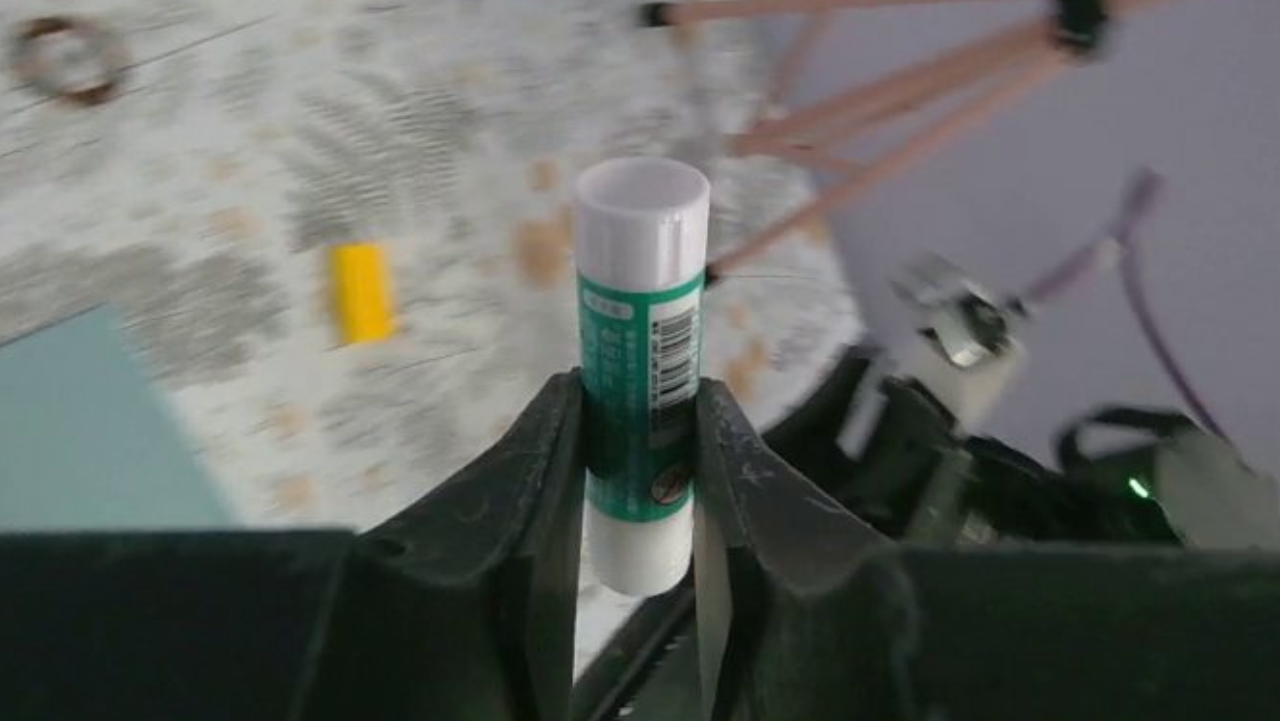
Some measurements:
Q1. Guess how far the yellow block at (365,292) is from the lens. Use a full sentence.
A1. The range from the camera to the yellow block at (365,292) is 42.7cm.

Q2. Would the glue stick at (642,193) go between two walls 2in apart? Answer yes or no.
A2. Yes.

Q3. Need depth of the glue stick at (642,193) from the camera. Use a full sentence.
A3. The glue stick at (642,193) lies at roughly 11.6cm from the camera.

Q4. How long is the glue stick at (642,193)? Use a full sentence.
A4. A ruler laid along the glue stick at (642,193) would read about 6.7cm.

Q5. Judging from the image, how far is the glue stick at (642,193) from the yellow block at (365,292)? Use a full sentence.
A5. The actual distance between the glue stick at (642,193) and the yellow block at (365,292) is close to 34.3cm.

